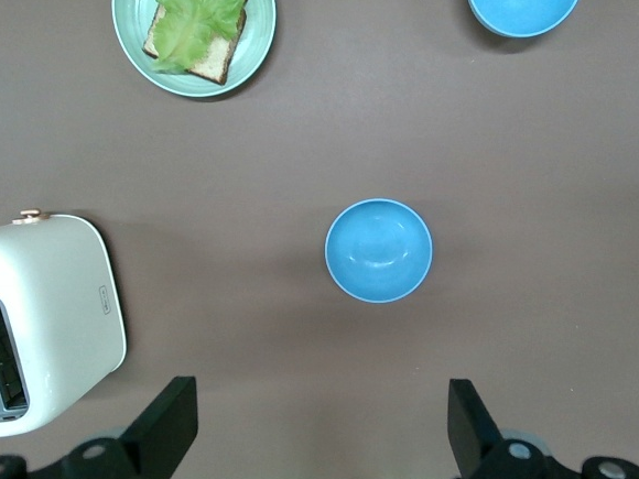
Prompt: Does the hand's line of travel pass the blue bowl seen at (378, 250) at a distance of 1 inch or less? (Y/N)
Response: N

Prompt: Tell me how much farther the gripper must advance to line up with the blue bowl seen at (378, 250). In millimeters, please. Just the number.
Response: 409

